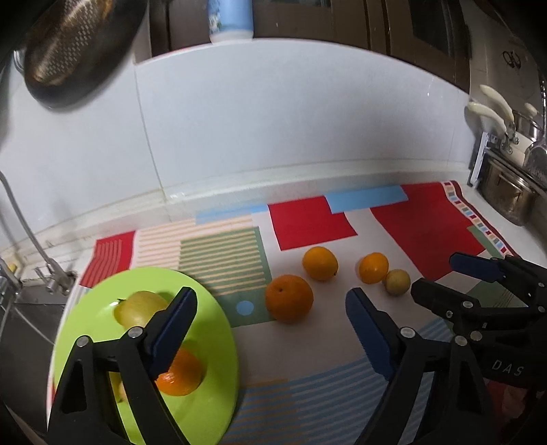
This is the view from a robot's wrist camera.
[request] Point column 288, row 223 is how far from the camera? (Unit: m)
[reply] 0.279 m, roughly.
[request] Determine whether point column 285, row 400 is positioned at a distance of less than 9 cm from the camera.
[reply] No.
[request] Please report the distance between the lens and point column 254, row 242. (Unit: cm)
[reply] Approximately 26.0 cm.
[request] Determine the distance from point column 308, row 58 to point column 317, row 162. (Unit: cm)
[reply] Somewhere around 15.7 cm.
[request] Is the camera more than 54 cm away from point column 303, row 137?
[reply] No.
